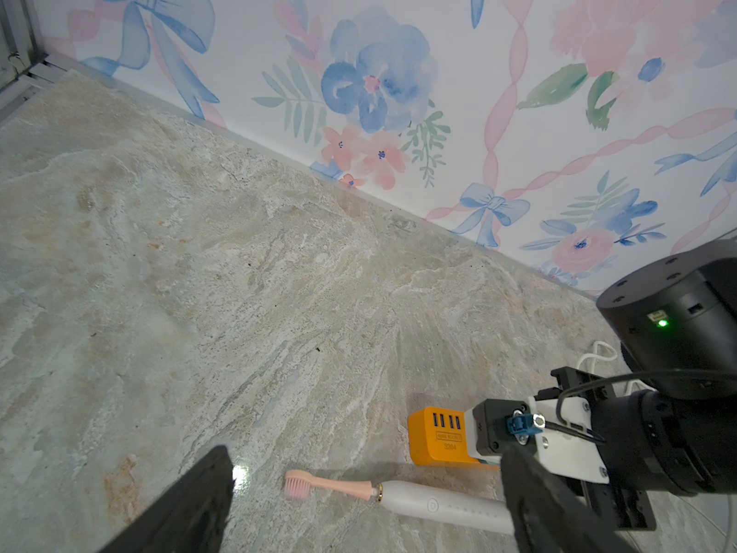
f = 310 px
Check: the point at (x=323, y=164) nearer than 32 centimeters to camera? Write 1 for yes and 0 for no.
0

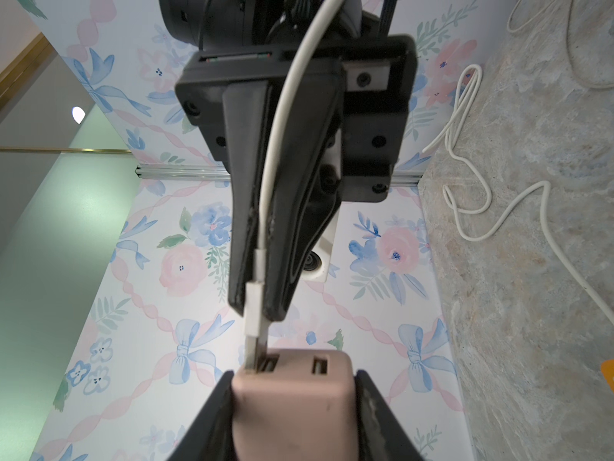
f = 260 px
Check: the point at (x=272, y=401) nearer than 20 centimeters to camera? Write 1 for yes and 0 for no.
1

